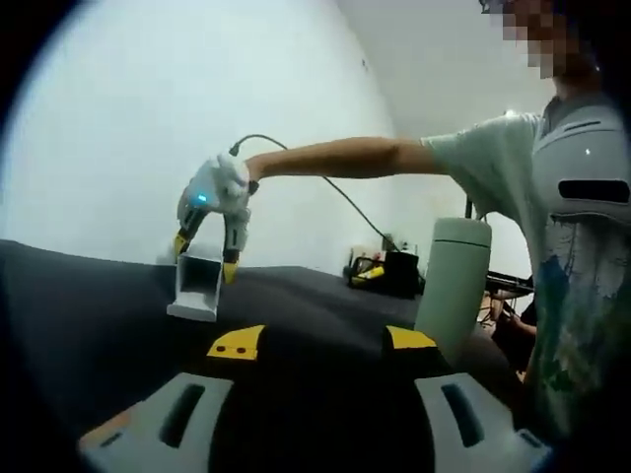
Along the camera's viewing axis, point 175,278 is 32.9 centimeters out.
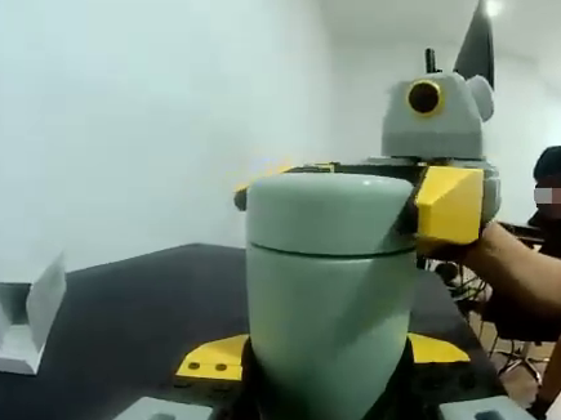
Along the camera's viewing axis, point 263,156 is 119.7 centimeters out.
